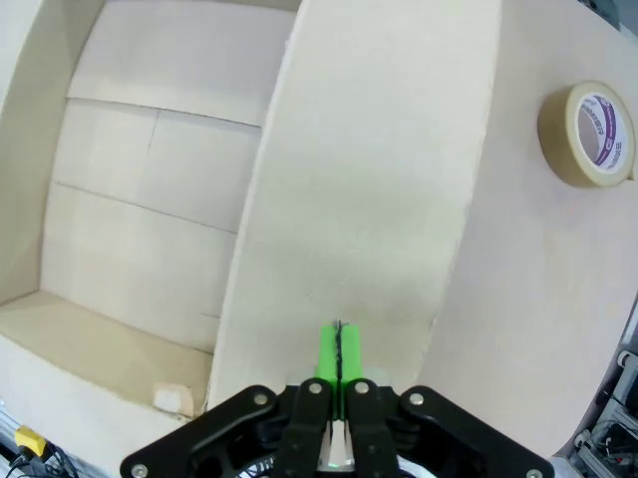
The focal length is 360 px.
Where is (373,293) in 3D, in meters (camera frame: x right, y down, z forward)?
(0.031, 0.026, 0.203)

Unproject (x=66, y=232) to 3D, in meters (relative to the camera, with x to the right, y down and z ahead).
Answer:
(-0.272, -0.016, 0.313)

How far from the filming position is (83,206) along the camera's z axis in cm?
31.1

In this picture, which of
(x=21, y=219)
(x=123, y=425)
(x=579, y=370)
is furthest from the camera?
(x=579, y=370)

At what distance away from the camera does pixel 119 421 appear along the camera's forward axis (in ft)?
0.756

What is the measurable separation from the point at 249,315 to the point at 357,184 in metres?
0.105

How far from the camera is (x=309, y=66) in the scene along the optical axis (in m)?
0.200

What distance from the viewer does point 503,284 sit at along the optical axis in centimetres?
32.5

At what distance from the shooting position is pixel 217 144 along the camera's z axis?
1.004 ft

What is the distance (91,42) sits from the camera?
0.936ft

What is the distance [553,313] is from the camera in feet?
1.080

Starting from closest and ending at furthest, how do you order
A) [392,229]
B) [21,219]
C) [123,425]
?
1. [392,229]
2. [123,425]
3. [21,219]

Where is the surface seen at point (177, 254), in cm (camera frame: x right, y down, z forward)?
(-13.4, 0.7, 31.7)

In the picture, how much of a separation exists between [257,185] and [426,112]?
0.356 feet

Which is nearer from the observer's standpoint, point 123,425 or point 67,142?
point 123,425

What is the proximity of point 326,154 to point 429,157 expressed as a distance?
0.197 feet

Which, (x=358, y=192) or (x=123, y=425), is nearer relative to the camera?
(x=358, y=192)

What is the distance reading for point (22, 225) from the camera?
0.901 ft

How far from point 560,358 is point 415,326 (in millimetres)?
286

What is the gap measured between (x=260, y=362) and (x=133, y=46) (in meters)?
0.330

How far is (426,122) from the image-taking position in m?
0.187

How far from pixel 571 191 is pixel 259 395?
0.374 metres
